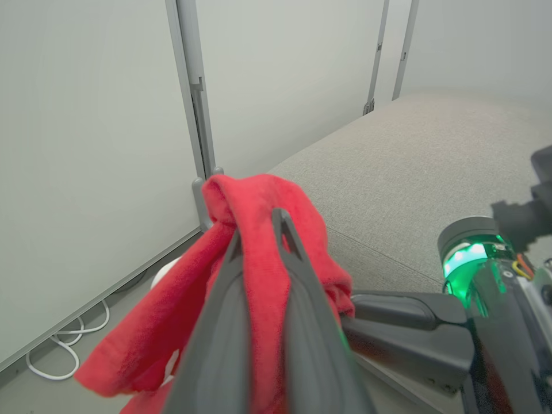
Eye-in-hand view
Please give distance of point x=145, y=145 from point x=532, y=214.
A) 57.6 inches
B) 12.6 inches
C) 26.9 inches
C) 26.9 inches
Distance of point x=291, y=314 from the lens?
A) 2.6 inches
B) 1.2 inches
A) 2.6 inches
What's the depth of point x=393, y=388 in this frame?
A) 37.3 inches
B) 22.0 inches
B) 22.0 inches
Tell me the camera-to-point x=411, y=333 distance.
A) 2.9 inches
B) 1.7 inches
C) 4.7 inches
C) 4.7 inches
